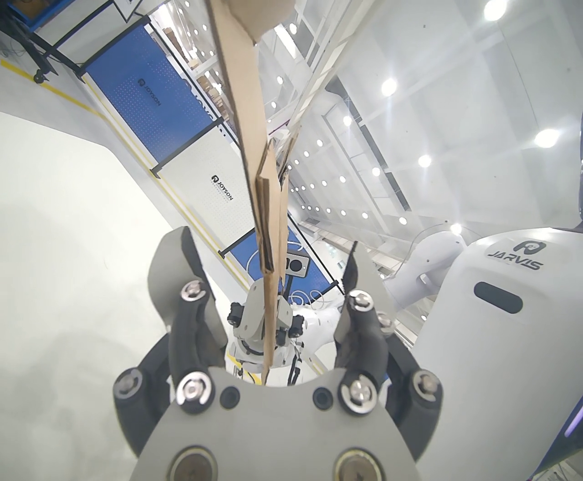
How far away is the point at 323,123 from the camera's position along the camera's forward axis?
5803mm

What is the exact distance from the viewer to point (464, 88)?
2.963m

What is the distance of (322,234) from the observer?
732.0 cm

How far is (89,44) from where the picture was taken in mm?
2283

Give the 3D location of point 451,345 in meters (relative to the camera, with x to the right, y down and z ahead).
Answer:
(0.255, 0.149, 0.306)

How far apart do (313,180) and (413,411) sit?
772.9 centimetres

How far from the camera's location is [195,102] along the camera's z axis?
2.751m

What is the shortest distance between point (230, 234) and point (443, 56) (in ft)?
13.309

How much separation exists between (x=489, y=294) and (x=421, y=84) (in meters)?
4.625

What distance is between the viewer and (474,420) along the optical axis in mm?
240

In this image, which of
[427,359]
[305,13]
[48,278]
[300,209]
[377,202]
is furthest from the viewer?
[300,209]

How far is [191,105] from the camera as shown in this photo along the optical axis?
2.755 metres

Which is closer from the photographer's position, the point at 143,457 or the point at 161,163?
the point at 143,457

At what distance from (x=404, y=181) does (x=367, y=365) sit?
19.487 feet

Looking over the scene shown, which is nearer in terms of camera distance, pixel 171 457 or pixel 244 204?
pixel 171 457

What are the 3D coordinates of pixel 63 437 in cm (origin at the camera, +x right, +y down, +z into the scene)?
(-18.1, 16.2, 15.7)

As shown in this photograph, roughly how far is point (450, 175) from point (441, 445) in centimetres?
516.9

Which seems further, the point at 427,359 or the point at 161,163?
the point at 161,163

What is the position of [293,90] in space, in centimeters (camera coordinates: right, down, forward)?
(37.5, -389.9, 538.2)

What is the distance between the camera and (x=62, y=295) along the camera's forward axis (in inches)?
9.40

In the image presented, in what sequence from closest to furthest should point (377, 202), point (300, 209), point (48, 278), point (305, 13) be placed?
1. point (48, 278)
2. point (305, 13)
3. point (377, 202)
4. point (300, 209)

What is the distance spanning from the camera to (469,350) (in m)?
0.279

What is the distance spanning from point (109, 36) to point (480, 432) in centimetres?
417.4
